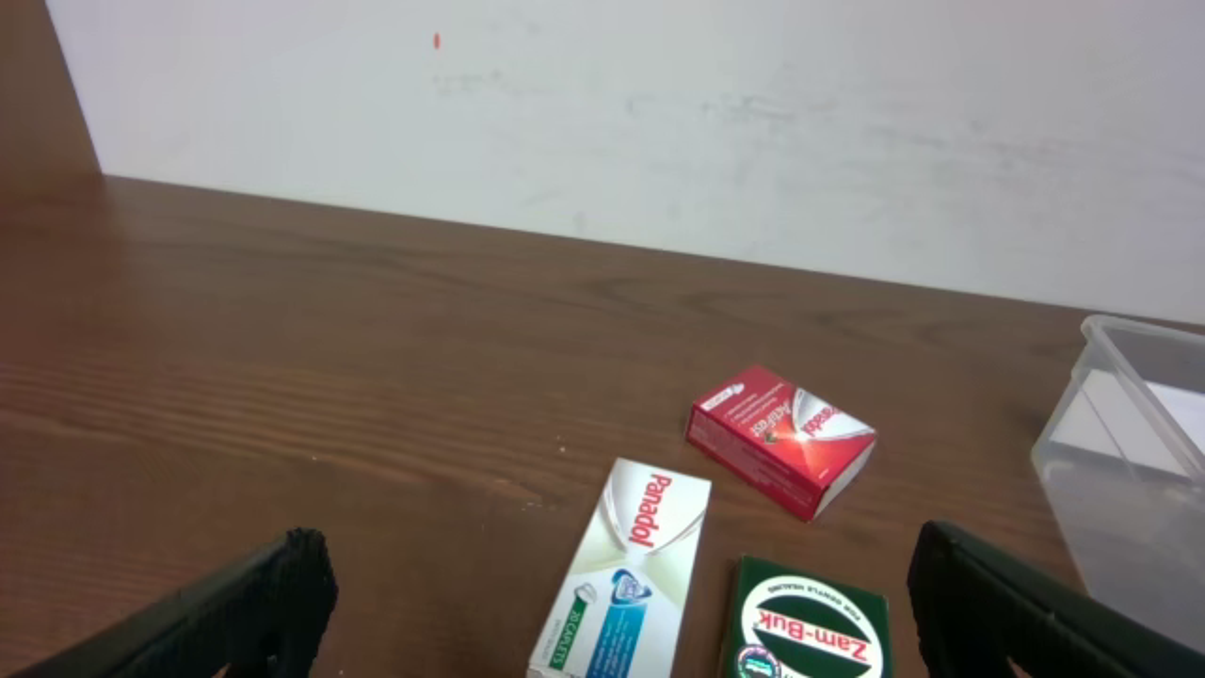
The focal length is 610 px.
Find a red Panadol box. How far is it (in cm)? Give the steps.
Pixel: (793, 443)
Edges: (716, 390), (848, 482)
Size in the image = √((848 - 716)² + (482 - 390)²) = 161 px
Real size ≈ 8.8 cm
Distance from the camera = focal length · real size / size in the image = 610 · 8.8 / 161 = 33.3 cm
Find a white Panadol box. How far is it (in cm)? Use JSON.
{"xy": [609, 639], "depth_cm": 23.1}
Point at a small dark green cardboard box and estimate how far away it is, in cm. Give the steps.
Pixel: (810, 622)
Edges: (730, 615), (888, 639)
Size in the image = √((888 - 730)² + (639 - 615)²) = 160 px
Real size ≈ 6.4 cm
Distance from the camera = focal length · real size / size in the image = 610 · 6.4 / 160 = 24.4 cm
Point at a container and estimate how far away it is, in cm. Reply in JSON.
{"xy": [1119, 460], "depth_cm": 30.0}
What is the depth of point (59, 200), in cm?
56.8
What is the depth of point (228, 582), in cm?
7.7
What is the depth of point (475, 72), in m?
0.54
